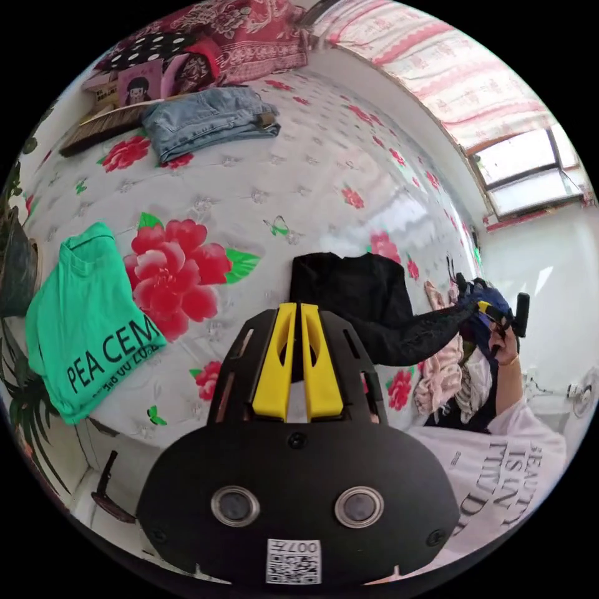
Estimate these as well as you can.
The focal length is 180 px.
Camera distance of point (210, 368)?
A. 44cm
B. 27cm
B

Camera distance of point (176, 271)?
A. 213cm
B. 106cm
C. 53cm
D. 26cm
D

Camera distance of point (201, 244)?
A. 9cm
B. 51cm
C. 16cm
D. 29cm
D

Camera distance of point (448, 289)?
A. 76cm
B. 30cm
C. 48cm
A

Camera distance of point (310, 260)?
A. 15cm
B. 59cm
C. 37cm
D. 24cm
C

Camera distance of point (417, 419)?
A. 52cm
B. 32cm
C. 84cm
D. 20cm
A

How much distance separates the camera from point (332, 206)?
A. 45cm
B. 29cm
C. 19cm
A

